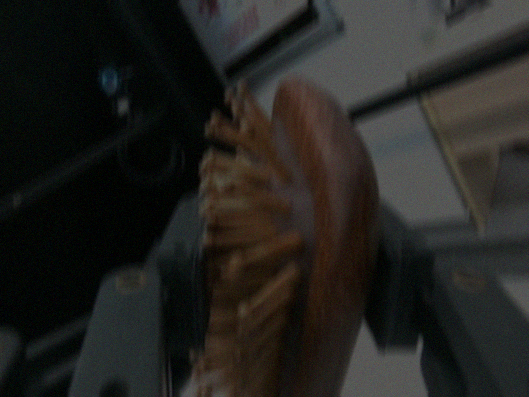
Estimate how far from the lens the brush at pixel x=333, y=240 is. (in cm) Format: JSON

{"result_cm": 7.5}

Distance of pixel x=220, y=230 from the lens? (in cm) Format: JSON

{"result_cm": 10.1}

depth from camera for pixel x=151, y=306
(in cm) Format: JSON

{"result_cm": 7.0}

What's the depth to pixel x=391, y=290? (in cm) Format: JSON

{"result_cm": 8.7}

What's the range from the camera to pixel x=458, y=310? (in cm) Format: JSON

{"result_cm": 7.1}

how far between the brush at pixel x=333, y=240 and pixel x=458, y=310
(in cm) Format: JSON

{"result_cm": 2.7}

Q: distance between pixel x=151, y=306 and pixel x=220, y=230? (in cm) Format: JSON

{"result_cm": 3.5}

